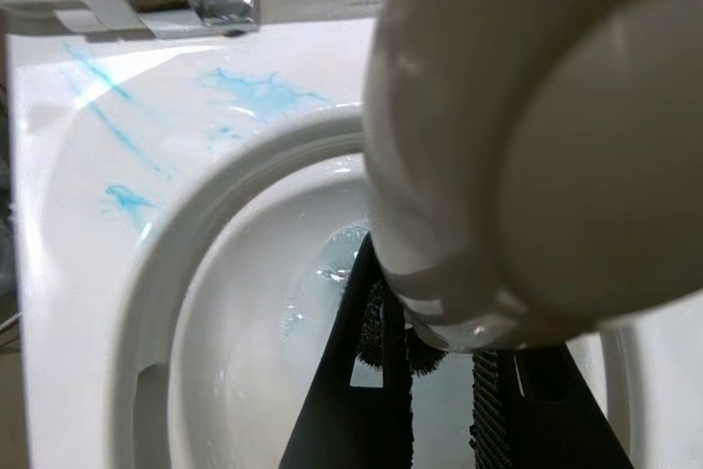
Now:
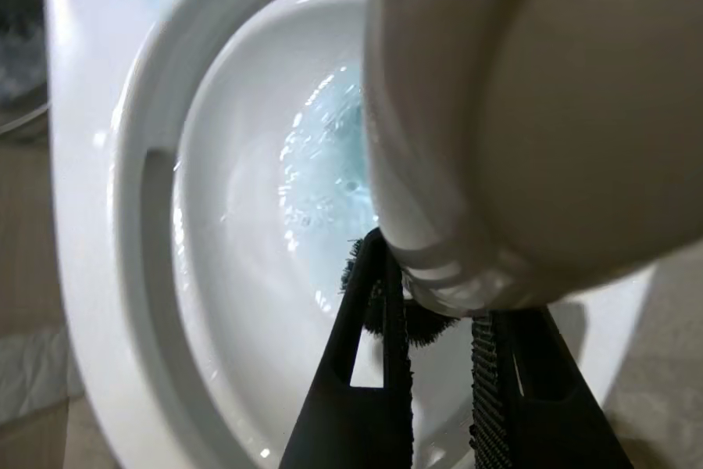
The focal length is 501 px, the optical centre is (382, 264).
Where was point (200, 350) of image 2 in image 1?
out of view
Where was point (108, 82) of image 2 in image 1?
[91, 312]
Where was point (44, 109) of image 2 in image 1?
[14, 318]
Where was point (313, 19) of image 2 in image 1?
[305, 201]
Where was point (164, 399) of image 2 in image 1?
out of view
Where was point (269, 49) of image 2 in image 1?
[261, 236]
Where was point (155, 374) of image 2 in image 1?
out of view
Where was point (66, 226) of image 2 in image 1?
out of view
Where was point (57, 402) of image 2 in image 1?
out of view
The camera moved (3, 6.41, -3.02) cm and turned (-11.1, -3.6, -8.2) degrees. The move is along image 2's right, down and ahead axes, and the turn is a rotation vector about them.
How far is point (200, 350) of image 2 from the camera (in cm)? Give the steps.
Match in image 1: out of view, so can't triangulate
Depth by eye ≈ 38.2 cm
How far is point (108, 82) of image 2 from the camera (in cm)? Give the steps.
Match in image 1: (91, 312)
Lens distortion: small
Corrected for the turn = (91, 312) rotated by (11.1, 3.6, 8.2) degrees = (133, 176)
Parallax in y = 176 - 82 = 94 px
Pixels from centre = 176 - 264 = -88 px
Depth = (focal length · move down - pixels from centre · move ahead) / parallax = (501 · 6.41 - (-88) · (-3.02)) / 94 = (3211.41 - 265.76) / 94 = 2945.65 / 94 = 31.3 cm
